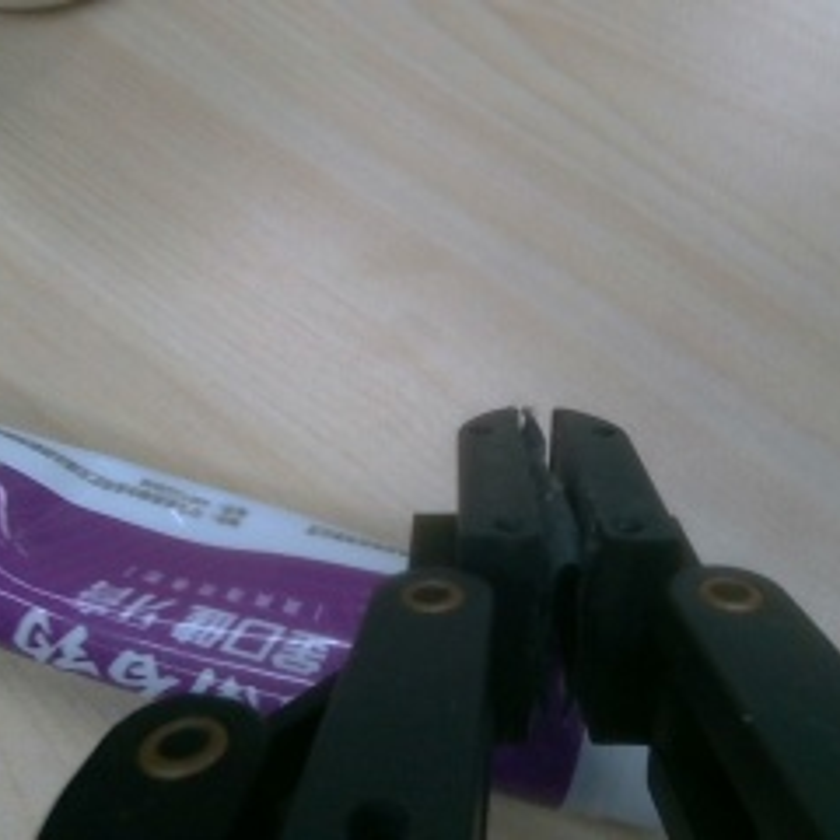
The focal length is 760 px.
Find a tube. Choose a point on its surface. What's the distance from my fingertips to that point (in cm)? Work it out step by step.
Where the fingertips would meet: pixel (524, 463), depth ≈ 11.2 cm
Tube: pixel (78, 579), depth ≈ 12.4 cm
Forward = object depth - fingertip depth = 12.4 - 11.2 = 1.2 cm
Right of the fingertips ≈ -7.2 cm
Down from the fingertips ≈ 2.0 cm
Distance = √(forward² + right² + down²) = √(1.2² + (-7.2)² + 2.0²) = 7.6 cm
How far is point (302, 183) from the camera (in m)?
0.17
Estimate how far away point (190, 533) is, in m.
0.13
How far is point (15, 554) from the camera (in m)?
0.12
